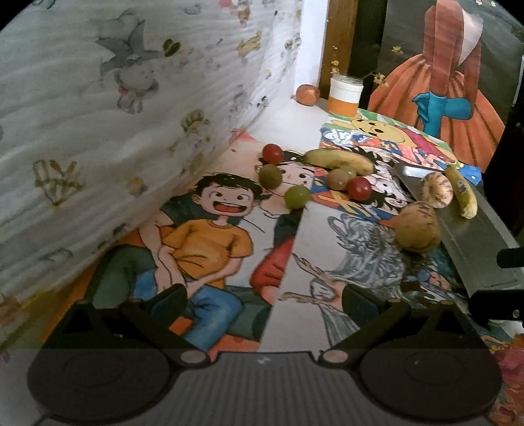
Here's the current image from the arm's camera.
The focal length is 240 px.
**Question:** If you traced a finger across the picture starting from its left side, would it hit the red fruit seen at x=359, y=188 after the green fruit seen at x=270, y=175?
Options: yes | no
**Answer:** yes

**Question:** Does moving the green fruit seen at x=270, y=175 leftward, as the camera sees it, eat into the gap between it and the red fruit seen at x=359, y=188?
Options: yes | no
**Answer:** no

